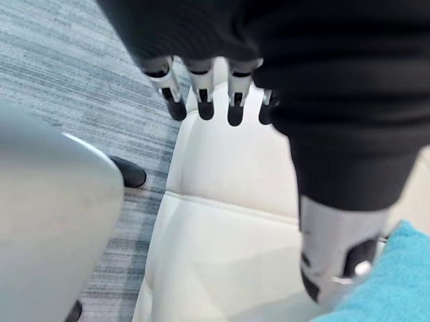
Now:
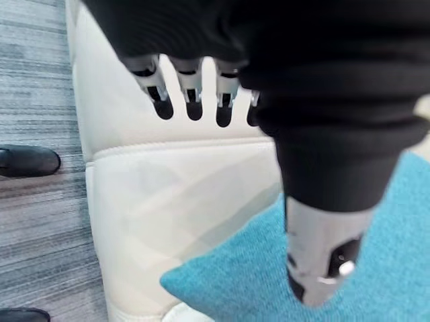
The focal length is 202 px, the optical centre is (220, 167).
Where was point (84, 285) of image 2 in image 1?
[119, 293]
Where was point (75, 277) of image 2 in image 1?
[115, 282]
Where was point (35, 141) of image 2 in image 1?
[134, 159]
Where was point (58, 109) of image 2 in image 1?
[159, 139]
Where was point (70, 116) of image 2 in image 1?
[165, 147]
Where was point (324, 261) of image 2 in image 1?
on the gripper
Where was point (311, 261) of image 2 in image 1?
on the gripper
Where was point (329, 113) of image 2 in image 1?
on the gripper
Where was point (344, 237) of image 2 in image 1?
on the gripper
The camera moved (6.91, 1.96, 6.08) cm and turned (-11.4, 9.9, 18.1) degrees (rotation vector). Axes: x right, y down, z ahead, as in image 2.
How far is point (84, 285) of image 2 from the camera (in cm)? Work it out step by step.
Match in image 1: (119, 293)
Lens distortion: small
Without the rotation = (119, 293) rotated by (11.4, -9.9, -18.1) degrees = (125, 280)
Parallax in x = 125 − 84 = 41 px
Pixels from centre = 125 − 220 = -95 px
Depth = (focal length × move right − pixels from centre × move ahead) ÷ parallax = (202 × 6.91 − (-95) × 6.08) ÷ 41 = (1395.82 − (-577.6)) ÷ 41 = 1973.42 ÷ 41 = 48.1 cm
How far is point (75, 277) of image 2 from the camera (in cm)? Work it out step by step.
Match in image 1: (115, 282)
Lens distortion: small
Without the rotation = (115, 282) rotated by (11.4, -9.9, -18.1) degrees = (117, 272)
Parallax in x = 117 − 75 = 42 px
Pixels from centre = 117 − 220 = -103 px
Depth = (focal length × move right − pixels from centre × move ahead) ÷ parallax = (202 × 6.91 − (-103) × 6.08) ÷ 42 = (1395.82 − (-626.24)) ÷ 42 = 2022.06 ÷ 42 = 48.1 cm
